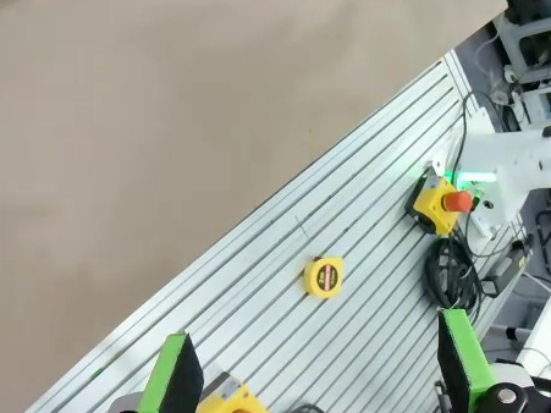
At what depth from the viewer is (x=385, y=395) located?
0.731m

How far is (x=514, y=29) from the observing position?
2199mm

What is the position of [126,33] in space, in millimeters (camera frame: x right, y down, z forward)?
(-140, -159, 375)

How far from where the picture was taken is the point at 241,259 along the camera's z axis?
592mm

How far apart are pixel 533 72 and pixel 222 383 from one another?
259.9 centimetres

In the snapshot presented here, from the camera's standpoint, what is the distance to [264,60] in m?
0.454

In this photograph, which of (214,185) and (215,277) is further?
(215,277)

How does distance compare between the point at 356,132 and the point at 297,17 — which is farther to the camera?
the point at 356,132

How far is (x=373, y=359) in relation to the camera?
2.345ft

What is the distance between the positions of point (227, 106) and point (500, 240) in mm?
734

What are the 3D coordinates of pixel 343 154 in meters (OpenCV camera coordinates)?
(0.106, -0.081, 0.685)

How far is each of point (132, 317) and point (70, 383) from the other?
0.380 ft

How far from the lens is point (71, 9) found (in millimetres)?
347

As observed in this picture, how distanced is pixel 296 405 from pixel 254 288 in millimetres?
201

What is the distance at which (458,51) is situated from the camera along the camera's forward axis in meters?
2.148

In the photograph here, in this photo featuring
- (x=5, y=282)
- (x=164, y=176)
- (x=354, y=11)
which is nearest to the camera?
(x=5, y=282)

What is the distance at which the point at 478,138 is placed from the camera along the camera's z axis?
2.634ft

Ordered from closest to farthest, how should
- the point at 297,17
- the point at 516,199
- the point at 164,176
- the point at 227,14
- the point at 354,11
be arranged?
the point at 164,176 < the point at 227,14 < the point at 297,17 < the point at 354,11 < the point at 516,199

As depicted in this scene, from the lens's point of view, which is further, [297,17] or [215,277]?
[215,277]

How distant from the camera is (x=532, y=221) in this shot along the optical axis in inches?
97.08

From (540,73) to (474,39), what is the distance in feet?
1.602

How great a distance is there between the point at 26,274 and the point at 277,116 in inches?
11.46

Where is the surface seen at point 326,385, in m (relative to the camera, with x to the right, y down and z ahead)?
(0.078, 0.284, 0.663)
